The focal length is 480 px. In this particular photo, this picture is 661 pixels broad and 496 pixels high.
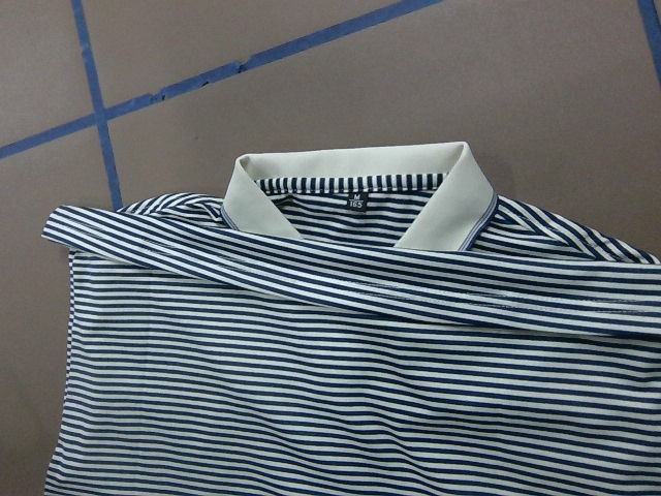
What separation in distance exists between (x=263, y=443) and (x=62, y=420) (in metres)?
0.173

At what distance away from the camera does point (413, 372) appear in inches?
12.25

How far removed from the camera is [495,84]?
31.2 centimetres

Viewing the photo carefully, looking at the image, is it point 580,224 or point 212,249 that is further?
point 212,249

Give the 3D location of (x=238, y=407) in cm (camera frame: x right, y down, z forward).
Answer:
(-6.8, 11.7, 34.7)

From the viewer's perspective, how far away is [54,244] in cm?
39.8

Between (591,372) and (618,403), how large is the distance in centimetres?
2.2

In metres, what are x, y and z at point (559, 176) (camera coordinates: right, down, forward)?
(0.144, -0.045, 0.302)

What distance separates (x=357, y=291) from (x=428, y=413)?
0.090 m

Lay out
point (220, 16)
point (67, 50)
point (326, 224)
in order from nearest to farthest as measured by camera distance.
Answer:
point (326, 224), point (220, 16), point (67, 50)

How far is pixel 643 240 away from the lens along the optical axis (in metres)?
0.290

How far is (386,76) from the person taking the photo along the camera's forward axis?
1.082 feet

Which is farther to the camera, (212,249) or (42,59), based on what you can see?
(42,59)

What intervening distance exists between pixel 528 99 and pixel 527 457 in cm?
22.6

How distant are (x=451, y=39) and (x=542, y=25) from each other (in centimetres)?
5.7

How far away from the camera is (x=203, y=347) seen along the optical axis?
0.354m

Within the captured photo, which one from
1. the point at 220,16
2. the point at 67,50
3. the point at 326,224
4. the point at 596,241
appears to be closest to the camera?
the point at 596,241

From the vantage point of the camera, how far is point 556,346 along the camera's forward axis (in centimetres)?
29.2

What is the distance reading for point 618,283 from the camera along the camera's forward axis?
281 mm

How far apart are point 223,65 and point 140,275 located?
17.0 centimetres

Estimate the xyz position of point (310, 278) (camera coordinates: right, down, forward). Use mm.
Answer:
(-15, 22, 327)

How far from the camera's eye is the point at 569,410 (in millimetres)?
288

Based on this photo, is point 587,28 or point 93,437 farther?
point 93,437
